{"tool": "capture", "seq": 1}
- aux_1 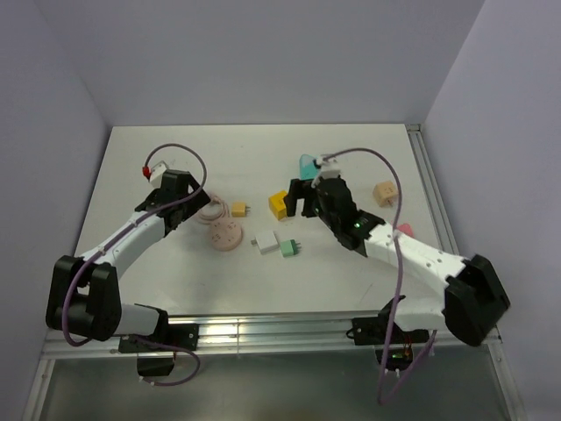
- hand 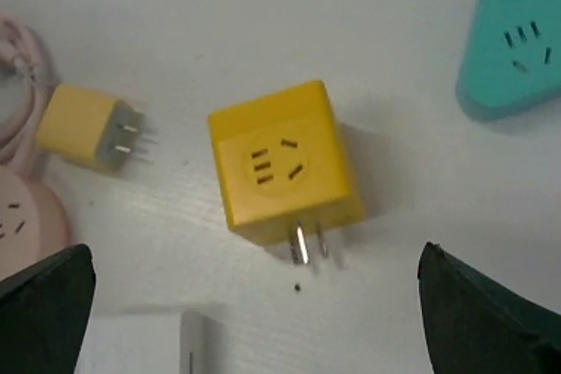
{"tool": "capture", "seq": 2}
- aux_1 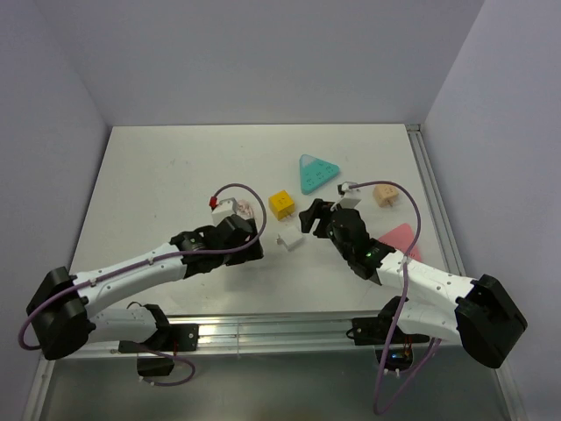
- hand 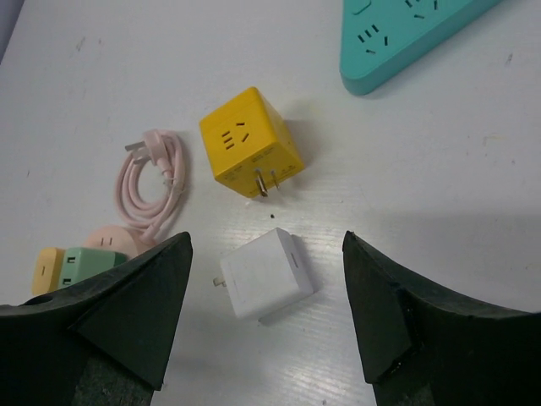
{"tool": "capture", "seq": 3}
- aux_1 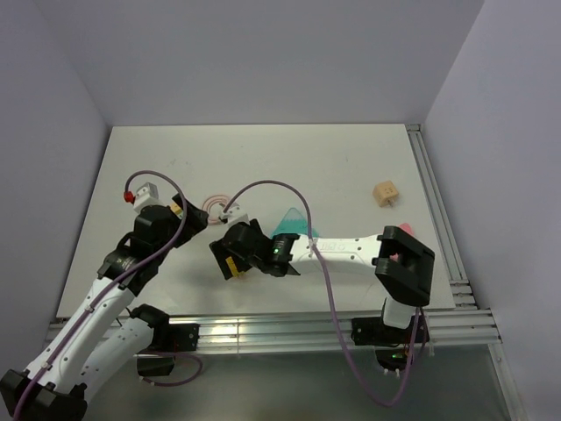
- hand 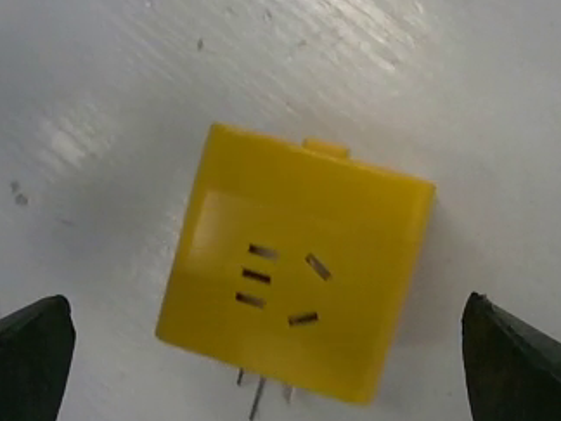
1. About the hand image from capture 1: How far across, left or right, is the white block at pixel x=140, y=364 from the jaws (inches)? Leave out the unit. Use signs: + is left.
+2.4
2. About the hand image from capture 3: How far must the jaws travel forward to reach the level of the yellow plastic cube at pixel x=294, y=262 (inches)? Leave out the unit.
0.8
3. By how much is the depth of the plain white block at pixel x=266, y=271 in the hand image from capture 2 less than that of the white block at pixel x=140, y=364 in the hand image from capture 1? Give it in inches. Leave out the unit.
1.8
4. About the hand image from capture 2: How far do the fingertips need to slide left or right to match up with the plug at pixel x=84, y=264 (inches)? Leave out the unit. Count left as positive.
+6.2
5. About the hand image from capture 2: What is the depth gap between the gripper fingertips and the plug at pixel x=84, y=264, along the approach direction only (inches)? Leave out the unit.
2.1
